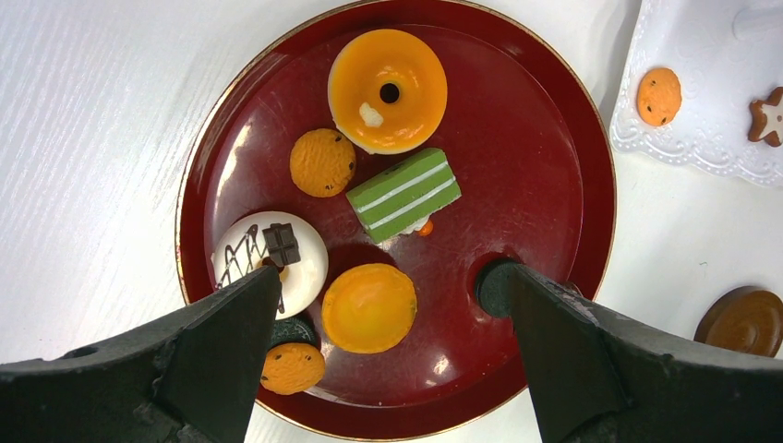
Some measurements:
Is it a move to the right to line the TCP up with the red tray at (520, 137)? yep
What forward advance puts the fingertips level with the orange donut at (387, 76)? ~126 mm
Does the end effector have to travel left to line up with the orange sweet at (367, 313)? yep
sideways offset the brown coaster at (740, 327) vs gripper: 346 mm right
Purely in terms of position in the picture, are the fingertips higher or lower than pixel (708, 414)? higher
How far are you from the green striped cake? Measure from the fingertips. ~101 mm
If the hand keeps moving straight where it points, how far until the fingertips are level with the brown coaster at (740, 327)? ~87 mm
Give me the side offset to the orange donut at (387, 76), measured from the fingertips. 3 mm left
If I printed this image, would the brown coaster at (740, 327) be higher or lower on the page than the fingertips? lower
